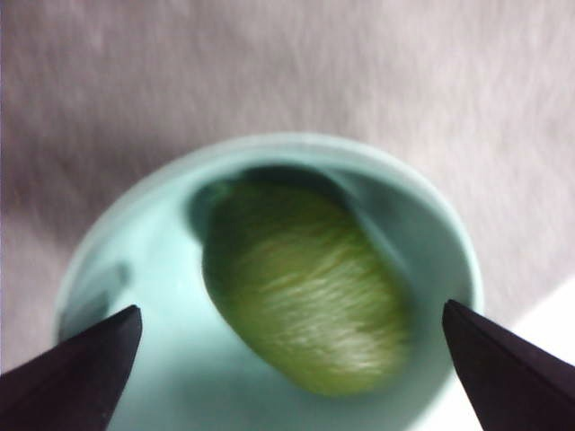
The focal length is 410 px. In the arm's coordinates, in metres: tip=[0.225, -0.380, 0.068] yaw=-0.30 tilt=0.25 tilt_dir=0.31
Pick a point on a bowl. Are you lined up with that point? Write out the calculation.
Bowl: at (196, 379)
Spot straight below the gripper: (297, 312)
Offset right in the image ~ -0.032 m
Offset up in the image ~ -0.038 m
Image right, in the arm's axes = (cos(yaw), sin(yaw)) = (cos(-0.30), sin(-0.30)) = (0.955, -0.296)
Image up, in the arm's axes = (-sin(yaw), cos(yaw)) = (0.296, 0.955)
Move = offset right * image right + offset up * image up = -0.032 * (0.955, -0.296) + (-0.038) * (0.296, 0.955) = (-0.042, -0.027) m
Goal = tip + move = (0.225, -0.380) + (-0.042, -0.027) = (0.183, -0.407) m
Distance to move = sqrt((-0.042)**2 + (-0.027)**2) = 0.050 m
Lined up (within 0.02 m)? 0.050 >= 0.02, so no
